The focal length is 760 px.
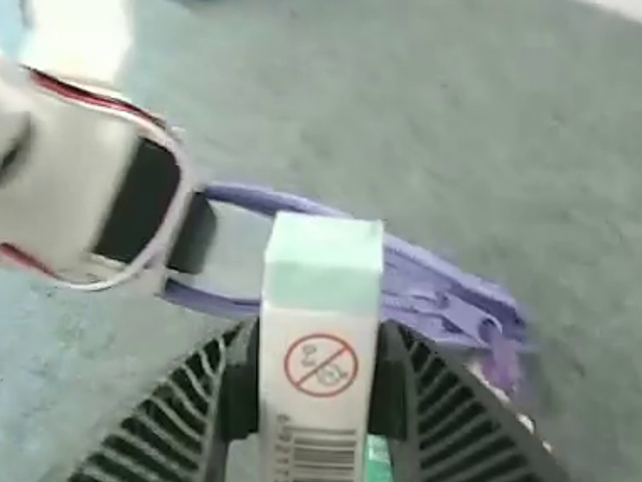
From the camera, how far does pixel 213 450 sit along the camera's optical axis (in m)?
0.102

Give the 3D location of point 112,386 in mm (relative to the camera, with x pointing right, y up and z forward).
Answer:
(-108, -76, 408)

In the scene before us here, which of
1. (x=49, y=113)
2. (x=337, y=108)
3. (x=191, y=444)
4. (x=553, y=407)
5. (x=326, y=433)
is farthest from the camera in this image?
(x=337, y=108)

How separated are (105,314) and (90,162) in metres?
0.248

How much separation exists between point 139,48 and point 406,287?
0.388 meters

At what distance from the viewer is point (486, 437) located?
10.1cm

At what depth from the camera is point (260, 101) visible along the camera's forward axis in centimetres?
51.3

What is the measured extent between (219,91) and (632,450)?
0.340 metres

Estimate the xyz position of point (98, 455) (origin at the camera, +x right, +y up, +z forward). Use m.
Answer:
(-0.027, -0.026, 0.094)

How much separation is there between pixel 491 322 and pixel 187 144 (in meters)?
0.306

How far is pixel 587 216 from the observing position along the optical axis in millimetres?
431

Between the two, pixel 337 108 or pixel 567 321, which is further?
pixel 337 108

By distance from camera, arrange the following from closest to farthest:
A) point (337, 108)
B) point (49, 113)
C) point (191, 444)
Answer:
point (191, 444), point (49, 113), point (337, 108)

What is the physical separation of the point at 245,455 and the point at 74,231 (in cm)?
20.6

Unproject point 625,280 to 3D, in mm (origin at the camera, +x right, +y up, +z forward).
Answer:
(166, -22, 405)

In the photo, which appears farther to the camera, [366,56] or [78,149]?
[366,56]

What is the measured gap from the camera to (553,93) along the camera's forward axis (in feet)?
1.595

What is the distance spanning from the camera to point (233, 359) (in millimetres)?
119

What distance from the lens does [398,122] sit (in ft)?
1.603

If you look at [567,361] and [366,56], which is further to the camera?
[366,56]

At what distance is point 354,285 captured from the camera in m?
0.110

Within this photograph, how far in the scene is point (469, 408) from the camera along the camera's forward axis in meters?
0.105

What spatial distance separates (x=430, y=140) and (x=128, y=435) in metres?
0.400
